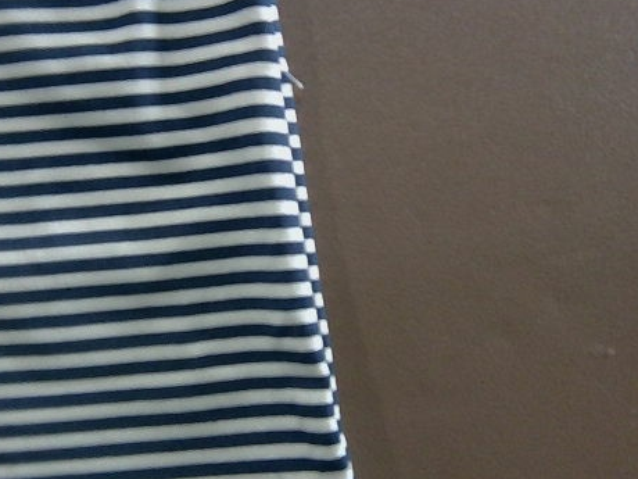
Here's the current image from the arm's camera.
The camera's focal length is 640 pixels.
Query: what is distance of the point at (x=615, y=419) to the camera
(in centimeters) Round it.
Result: 16
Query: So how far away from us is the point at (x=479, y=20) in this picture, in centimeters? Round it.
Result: 16
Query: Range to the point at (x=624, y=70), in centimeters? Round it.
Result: 16
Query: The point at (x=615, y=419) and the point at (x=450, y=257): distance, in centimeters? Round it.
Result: 6
